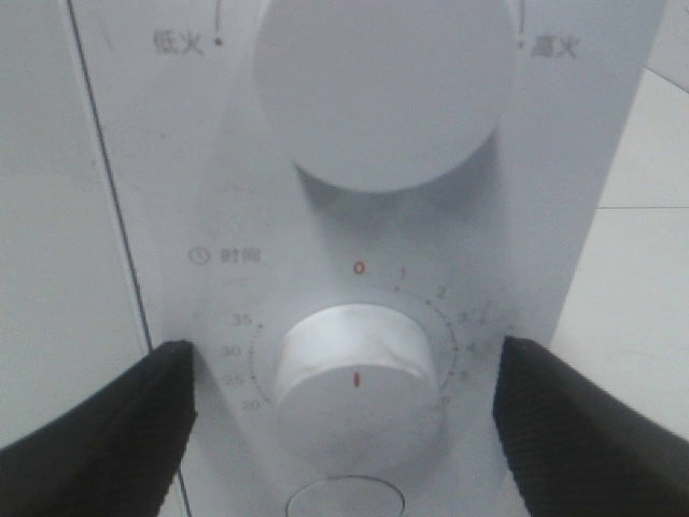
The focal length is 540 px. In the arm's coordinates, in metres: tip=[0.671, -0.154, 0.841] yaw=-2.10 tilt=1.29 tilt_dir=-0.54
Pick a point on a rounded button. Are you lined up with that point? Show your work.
Rounded button: at (345, 500)
Spot straight below the gripper: (345, 377)
Offset right in the image ≈ 0.003 m
Offset up in the image ≈ 0.004 m
Image right, in the arm's axes = (cos(yaw), sin(yaw)) = (cos(-2.10), sin(-2.10)) = (-0.505, -0.863)
Image up, in the arm's axes = (-sin(yaw), cos(yaw)) = (0.863, -0.505)
Move = offset right × image right + offset up × image up = 0.003 × (-0.505, -0.863) + 0.004 × (0.863, -0.505) = (0.002, -0.005) m
Target = tip + move = (0.671, -0.154) + (0.002, -0.005) = (0.673, -0.159) m
Length of the move = √(0.002² + (-0.005)²) = 0.005 m
Lined up (within 0.02 m)? 0.005 < 0.02, so yes
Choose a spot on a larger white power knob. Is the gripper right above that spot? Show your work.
Larger white power knob: at (383, 87)
Spot straight below the gripper: (345, 377)
Offset right in the image ≈ 0.002 m
Offset up in the image ≈ -0.005 m (as if seen from straight overhead; perspective puts the point's pixel above the landing spot)
Image right, in the arm's axes = (cos(yaw), sin(yaw)) = (cos(-2.10), sin(-2.10)) = (-0.505, -0.863)
Image up, in the arm's axes = (-sin(yaw), cos(yaw)) = (0.863, -0.505)
Move = offset right × image right + offset up × image up = 0.002 × (-0.505, -0.863) + (-0.005) × (0.863, -0.505) = (-0.005, 0.001) m
Target = tip + move = (0.671, -0.154) + (-0.005, 0.001) = (0.666, -0.153) m
Length of the move = √((-0.005)² + 0.001²) = 0.005 m
Lined up (within 0.02 m)? 0.005 < 0.02, so yes
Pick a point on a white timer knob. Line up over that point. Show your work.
White timer knob: at (360, 373)
Spot straight below the gripper: (345, 377)
Offset right in the image ≈ 0.002 m
Offset up in the image ≈ -0.008 m
Image right, in the arm's axes = (cos(yaw), sin(yaw)) = (cos(-2.10), sin(-2.10)) = (-0.505, -0.863)
Image up, in the arm's axes = (-sin(yaw), cos(yaw)) = (0.863, -0.505)
Move = offset right × image right + offset up × image up = 0.002 × (-0.505, -0.863) + (-0.008) × (0.863, -0.505) = (-0.008, 0.002) m
Target = tip + move = (0.671, -0.154) + (-0.008, 0.002) = (0.663, -0.152) m
Length of the move = √((-0.008)² + 0.002²) = 0.008 m
Lined up before the move (within 0.02 m)? 0.008 < 0.02, so yes
